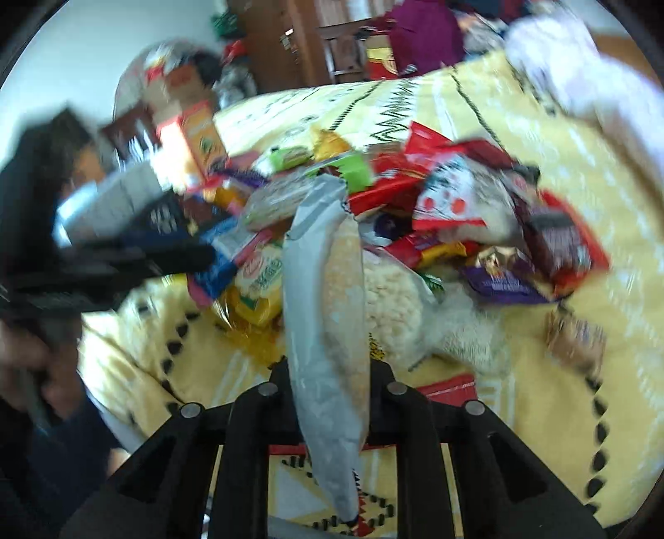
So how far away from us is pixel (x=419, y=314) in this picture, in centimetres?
13.7 centimetres.

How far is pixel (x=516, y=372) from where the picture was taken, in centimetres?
13.2 centimetres.

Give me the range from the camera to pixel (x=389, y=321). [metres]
0.141 metres.

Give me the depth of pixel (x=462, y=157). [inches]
6.5 inches.

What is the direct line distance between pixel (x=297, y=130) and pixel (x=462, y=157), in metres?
0.473 metres.

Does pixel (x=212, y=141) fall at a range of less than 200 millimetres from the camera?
Nope.

